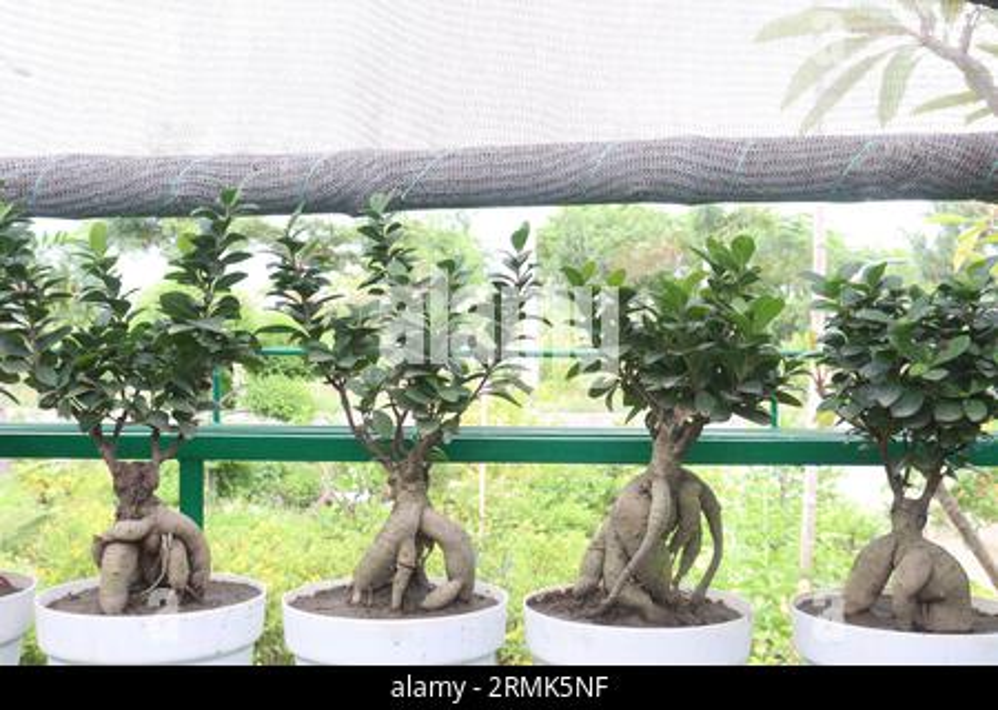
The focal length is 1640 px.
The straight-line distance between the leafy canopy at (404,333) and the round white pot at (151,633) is 1.4 feet.
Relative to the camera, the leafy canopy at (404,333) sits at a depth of 5.9 feet.
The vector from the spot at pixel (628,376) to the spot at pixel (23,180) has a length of 2.4 feet.
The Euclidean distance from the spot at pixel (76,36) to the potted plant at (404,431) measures 2.0 feet.
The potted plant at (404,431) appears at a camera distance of 6.4 feet.
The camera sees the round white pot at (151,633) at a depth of 5.7 feet.
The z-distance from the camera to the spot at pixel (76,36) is 6.4 feet.
